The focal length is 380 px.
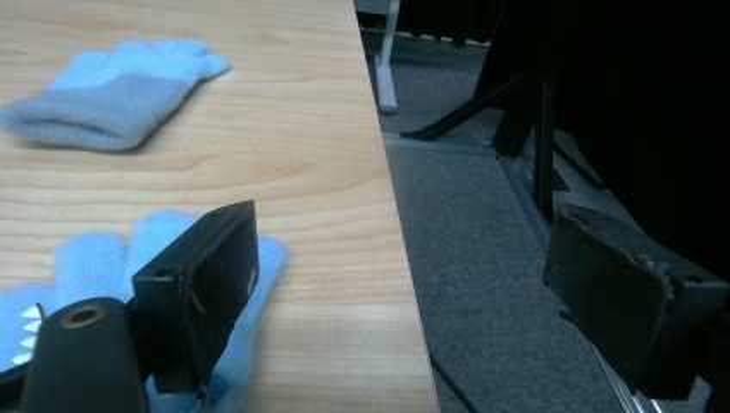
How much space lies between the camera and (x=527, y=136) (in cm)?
125.2

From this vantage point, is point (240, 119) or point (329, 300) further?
point (240, 119)

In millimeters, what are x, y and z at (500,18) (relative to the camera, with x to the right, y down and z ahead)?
(403, -559, 1106)

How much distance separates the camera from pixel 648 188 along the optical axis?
1047 mm

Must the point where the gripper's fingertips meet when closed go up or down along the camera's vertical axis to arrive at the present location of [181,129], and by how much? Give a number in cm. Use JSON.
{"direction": "up", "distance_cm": 4.8}

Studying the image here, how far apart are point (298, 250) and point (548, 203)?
106.8 cm

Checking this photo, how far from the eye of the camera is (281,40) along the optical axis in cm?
30.9

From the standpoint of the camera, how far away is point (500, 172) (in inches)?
49.73

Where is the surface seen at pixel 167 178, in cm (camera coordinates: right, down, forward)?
(-9.1, -1.3, 17.3)

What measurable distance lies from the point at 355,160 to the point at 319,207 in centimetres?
4.2

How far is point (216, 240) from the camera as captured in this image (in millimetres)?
74

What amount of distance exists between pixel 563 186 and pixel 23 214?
1409 mm

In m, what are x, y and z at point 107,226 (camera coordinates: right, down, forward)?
(-0.103, 0.008, 0.149)

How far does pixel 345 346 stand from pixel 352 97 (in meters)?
0.176

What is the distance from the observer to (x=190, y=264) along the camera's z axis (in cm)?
6.5

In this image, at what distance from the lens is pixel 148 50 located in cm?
24.6

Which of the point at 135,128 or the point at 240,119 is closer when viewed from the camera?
the point at 135,128

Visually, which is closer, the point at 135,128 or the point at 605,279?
the point at 605,279

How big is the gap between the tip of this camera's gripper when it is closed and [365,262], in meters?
0.046

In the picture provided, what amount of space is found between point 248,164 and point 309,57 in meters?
0.140

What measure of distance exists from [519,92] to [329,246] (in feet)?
3.996

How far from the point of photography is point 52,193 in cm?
15.7

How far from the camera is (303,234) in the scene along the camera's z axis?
0.160m

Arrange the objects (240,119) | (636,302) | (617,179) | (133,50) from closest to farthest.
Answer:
(636,302), (240,119), (133,50), (617,179)

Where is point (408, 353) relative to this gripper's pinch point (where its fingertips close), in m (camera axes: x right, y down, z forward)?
(0.006, 0.044, 0.016)

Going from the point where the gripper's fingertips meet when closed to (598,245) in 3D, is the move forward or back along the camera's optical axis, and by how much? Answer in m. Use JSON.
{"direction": "back", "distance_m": 0.037}

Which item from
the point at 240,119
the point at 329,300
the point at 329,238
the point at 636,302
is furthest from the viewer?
the point at 240,119
